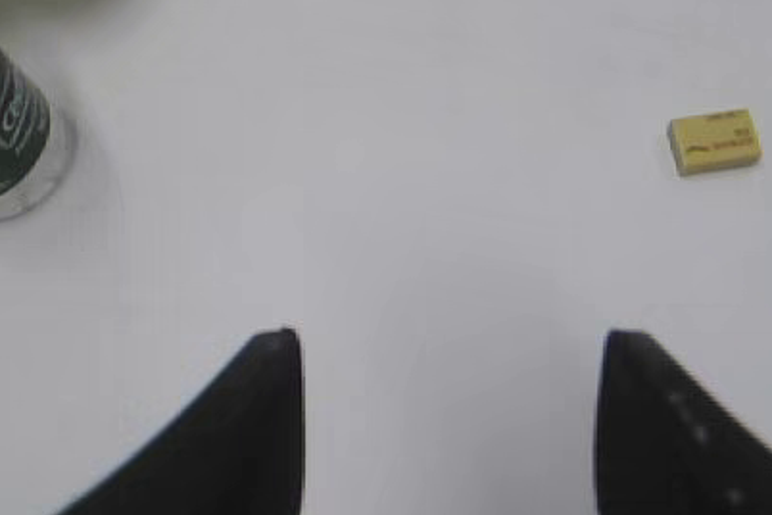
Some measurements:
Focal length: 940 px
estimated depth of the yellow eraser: 14.8 inches
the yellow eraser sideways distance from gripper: 4.3 inches right
